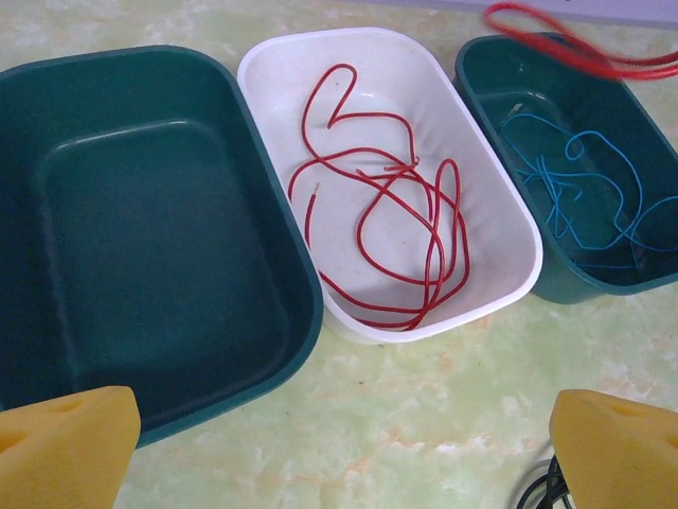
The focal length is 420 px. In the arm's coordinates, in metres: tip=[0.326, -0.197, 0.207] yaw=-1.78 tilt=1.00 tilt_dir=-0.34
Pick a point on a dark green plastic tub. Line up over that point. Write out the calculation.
Dark green plastic tub: at (159, 275)
Spot straight below the gripper: (280, 436)
Error right in the image: about -0.091 m
Error up in the image: about 0.098 m
Image right, in the arm's axes = (cos(yaw), sin(yaw)) = (cos(-1.78), sin(-1.78)) = (-0.208, -0.978)
Image up, in the arm's axes = (-sin(yaw), cos(yaw)) = (0.978, -0.208)
Move = error right * image right + error up * image up = -0.091 * (-0.208, -0.978) + 0.098 * (0.978, -0.208) = (0.115, 0.069) m
Target = tip + move = (0.326, -0.197) + (0.115, 0.069) = (0.441, -0.128) m
Distance to move = sqrt(0.115^2 + 0.069^2) = 0.134 m
Lined up already (within 0.02 m)? 0.134 >= 0.02, so no
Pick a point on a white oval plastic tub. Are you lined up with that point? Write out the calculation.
White oval plastic tub: at (400, 79)
Spot straight below the gripper: (280, 436)
Error right in the image: about 0.077 m
Error up in the image: about 0.287 m
Image right, in the arm's axes = (cos(yaw), sin(yaw)) = (cos(-1.78), sin(-1.78)) = (-0.208, -0.978)
Image up, in the arm's axes = (-sin(yaw), cos(yaw)) = (0.978, -0.208)
Move = error right * image right + error up * image up = 0.077 * (-0.208, -0.978) + 0.287 * (0.978, -0.208) = (0.265, -0.135) m
Target = tip + move = (0.326, -0.197) + (0.265, -0.135) = (0.591, -0.332) m
Distance to move = sqrt(0.265^2 + (-0.135)^2) = 0.297 m
Lined up (within 0.02 m)? 0.297 >= 0.02, so no
